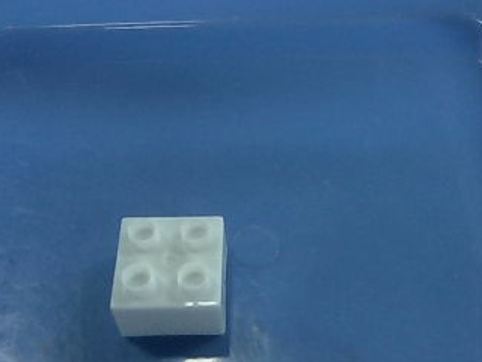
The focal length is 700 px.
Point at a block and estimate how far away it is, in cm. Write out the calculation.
Position in the image: (169, 267)
Edge pixels: (167, 217), (167, 334)
Apparent size = 334 − 217 = 117 px
Actual size ≈ 3.6 cm
Distance = focal length × actual size ÷ apparent size = 700 × 3.6 ÷ 117 = 21.5 cm
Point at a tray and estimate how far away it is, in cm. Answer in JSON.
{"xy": [396, 109], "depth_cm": 27.6}
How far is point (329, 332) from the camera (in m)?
0.221
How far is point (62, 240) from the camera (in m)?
0.237
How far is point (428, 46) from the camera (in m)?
0.297
